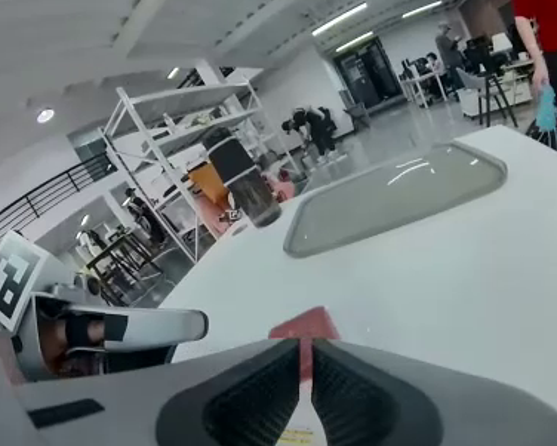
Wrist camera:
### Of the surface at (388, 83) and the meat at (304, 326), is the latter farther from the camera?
nope

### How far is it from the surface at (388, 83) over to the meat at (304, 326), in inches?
around 272.6 inches

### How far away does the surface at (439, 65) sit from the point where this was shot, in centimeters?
around 381.2 centimeters

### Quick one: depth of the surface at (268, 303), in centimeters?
around 28.9 centimeters

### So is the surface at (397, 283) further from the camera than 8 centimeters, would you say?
yep

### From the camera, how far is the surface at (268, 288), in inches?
around 12.6 inches

